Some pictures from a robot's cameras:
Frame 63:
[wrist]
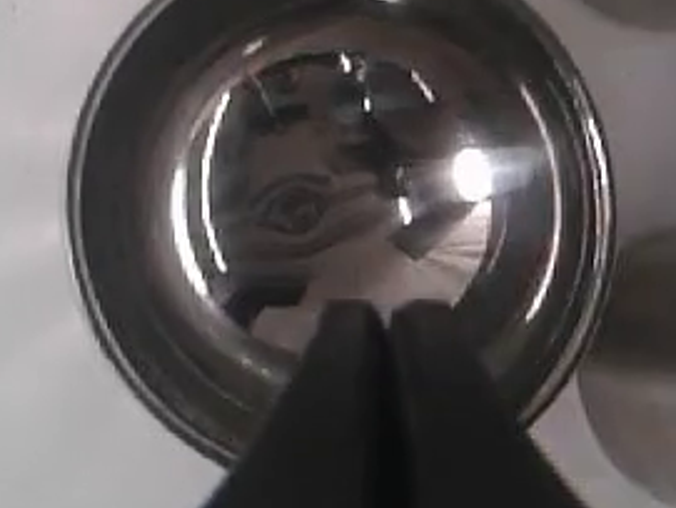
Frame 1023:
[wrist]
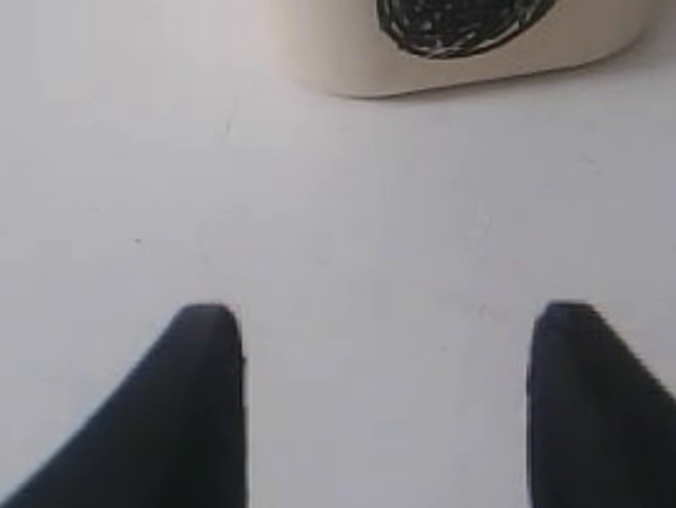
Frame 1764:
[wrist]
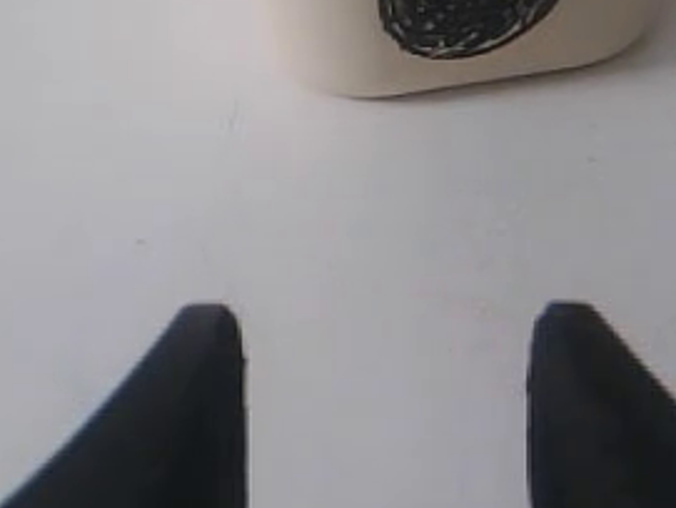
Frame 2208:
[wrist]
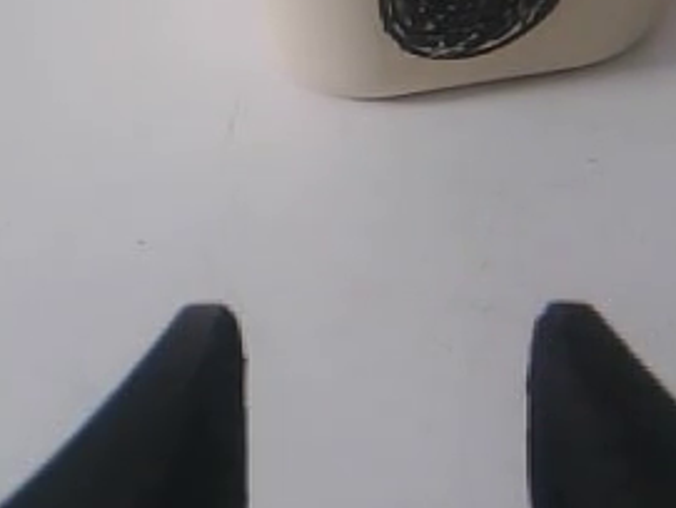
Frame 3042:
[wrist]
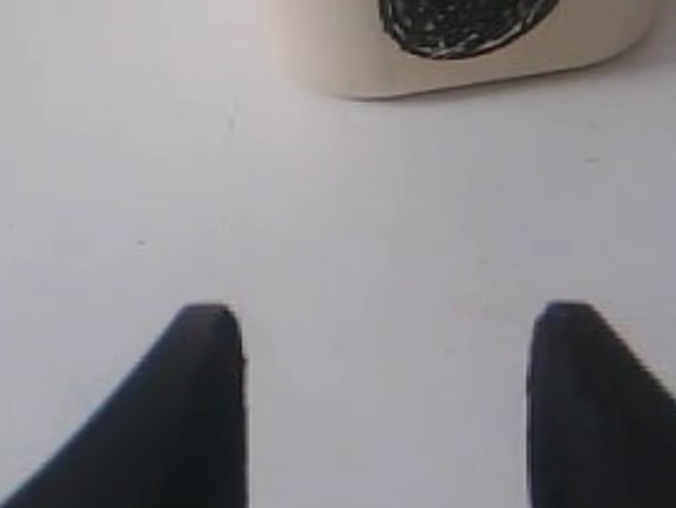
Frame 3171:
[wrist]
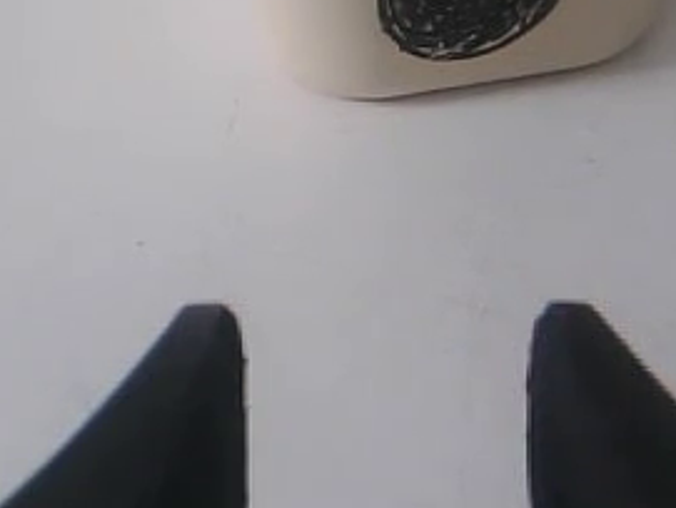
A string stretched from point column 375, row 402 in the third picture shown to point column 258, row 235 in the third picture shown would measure 9.2 centimeters.
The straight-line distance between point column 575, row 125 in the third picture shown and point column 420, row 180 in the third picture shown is 6.8 centimeters.
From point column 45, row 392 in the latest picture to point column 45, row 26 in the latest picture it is 23.0 centimeters.
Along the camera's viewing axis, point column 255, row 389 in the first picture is 25.3 centimeters out.
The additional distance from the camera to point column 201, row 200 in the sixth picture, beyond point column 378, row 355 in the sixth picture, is 6.8 centimeters.
